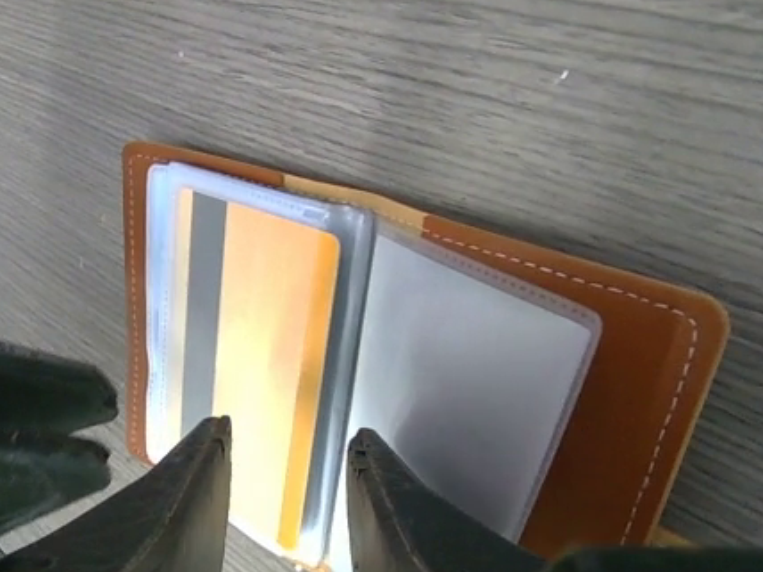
Input: I need to line up with the card holder at [607, 483]. How far sideways?
Output: From here, 6.0 cm to the right.
